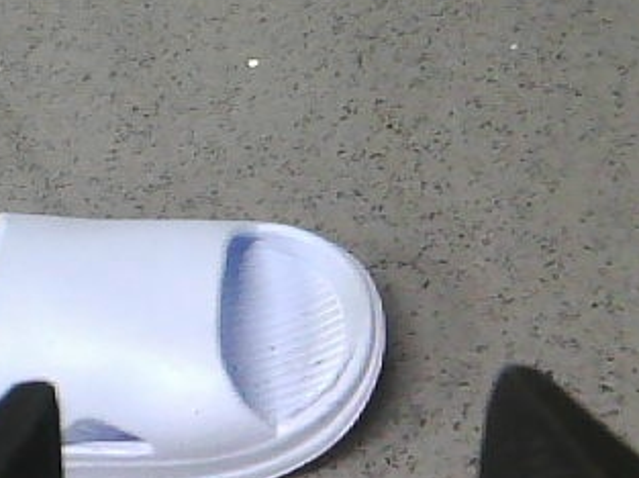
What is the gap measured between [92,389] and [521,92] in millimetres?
210

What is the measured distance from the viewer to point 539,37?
423 millimetres

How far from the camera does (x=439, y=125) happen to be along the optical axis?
15.81 inches

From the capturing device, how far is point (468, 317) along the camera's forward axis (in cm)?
33.8

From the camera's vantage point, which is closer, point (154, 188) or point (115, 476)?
point (115, 476)

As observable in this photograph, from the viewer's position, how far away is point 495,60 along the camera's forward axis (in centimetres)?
41.9

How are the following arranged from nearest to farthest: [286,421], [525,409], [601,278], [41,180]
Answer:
1. [525,409]
2. [286,421]
3. [601,278]
4. [41,180]

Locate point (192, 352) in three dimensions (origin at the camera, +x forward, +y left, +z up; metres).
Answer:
(0.301, 0.038, -0.034)

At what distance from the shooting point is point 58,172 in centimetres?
43.2

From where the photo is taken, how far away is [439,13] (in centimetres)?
44.9

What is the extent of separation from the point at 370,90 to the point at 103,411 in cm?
19.1

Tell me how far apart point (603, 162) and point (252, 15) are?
0.631ft

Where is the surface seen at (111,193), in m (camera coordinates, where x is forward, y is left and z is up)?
(0.417, 0.088, 0.019)

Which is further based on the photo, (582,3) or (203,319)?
(582,3)

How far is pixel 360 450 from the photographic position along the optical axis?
315 mm

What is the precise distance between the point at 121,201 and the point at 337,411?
0.16 metres

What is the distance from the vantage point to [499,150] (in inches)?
15.16

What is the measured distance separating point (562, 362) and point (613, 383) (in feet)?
0.05

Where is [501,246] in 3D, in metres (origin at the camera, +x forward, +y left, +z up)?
(0.355, -0.064, -0.002)

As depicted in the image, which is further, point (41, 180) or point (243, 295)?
point (41, 180)

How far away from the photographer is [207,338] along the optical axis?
0.30m

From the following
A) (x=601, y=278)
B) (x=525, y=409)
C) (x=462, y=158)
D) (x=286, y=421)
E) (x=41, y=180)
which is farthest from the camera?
(x=41, y=180)

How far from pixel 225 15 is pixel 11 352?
0.791 ft
